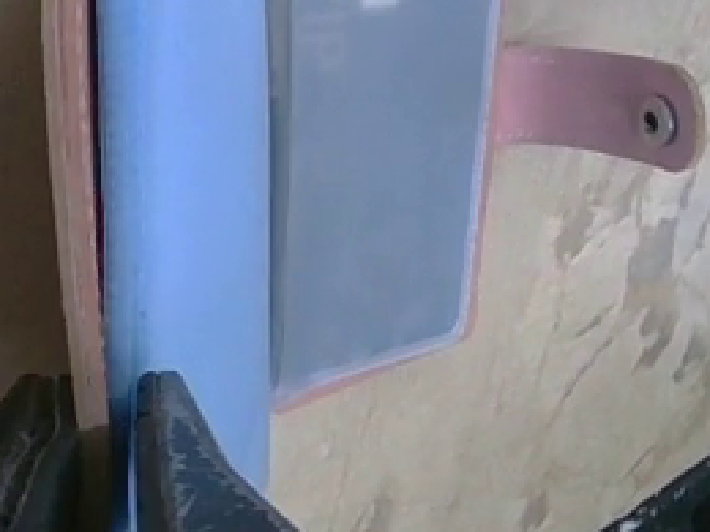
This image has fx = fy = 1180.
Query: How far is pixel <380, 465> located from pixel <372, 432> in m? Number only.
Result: 0.011
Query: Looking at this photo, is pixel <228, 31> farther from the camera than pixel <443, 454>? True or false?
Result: false
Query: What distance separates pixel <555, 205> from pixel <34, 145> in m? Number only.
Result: 0.153
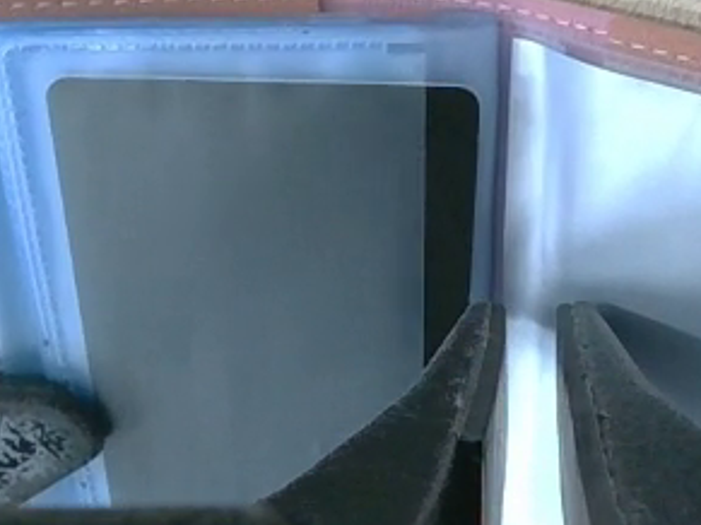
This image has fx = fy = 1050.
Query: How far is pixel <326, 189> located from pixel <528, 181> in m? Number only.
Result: 0.027
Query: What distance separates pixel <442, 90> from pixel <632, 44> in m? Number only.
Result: 0.025
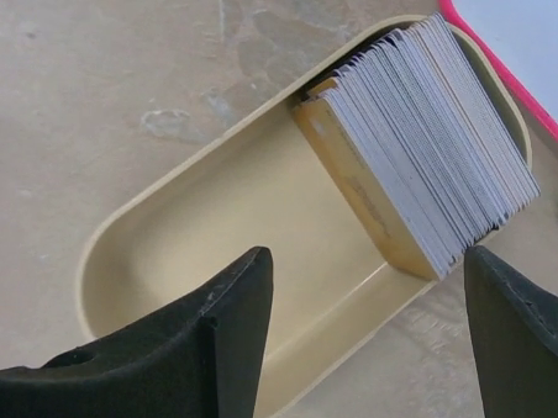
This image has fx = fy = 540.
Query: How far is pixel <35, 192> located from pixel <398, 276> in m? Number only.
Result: 0.159
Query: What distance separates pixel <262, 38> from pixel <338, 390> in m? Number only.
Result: 0.171
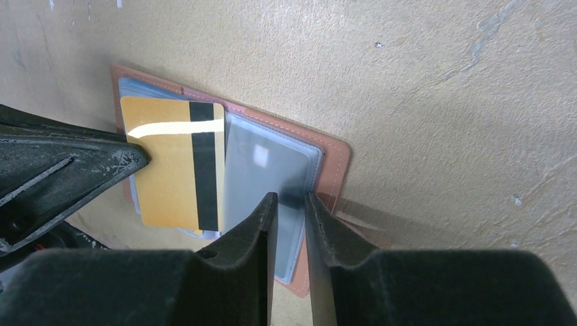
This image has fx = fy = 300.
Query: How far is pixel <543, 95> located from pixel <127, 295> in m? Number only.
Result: 0.124
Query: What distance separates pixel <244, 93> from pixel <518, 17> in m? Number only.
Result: 0.113
